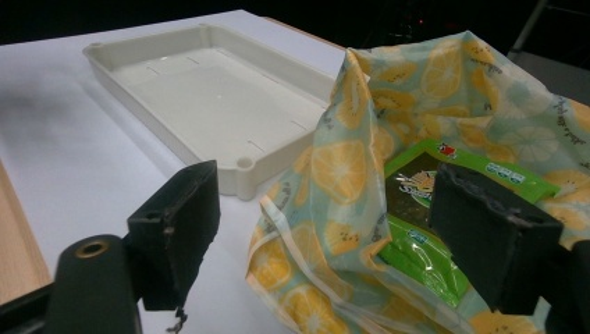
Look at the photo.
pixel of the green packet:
420,251
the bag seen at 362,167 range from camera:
18.3 cm
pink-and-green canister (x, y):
No pink-and-green canister in this image
